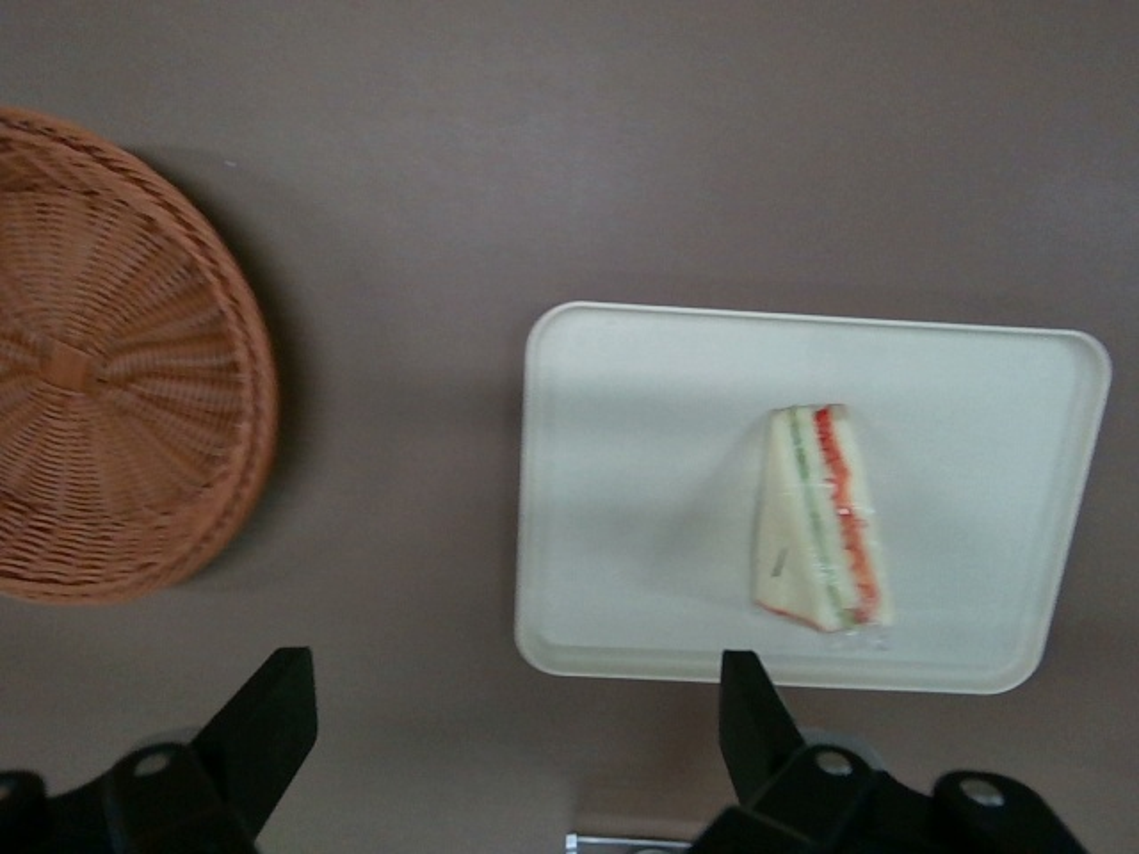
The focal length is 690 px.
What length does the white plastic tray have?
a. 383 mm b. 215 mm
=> a.
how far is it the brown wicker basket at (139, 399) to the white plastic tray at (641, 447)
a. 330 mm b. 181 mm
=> a.
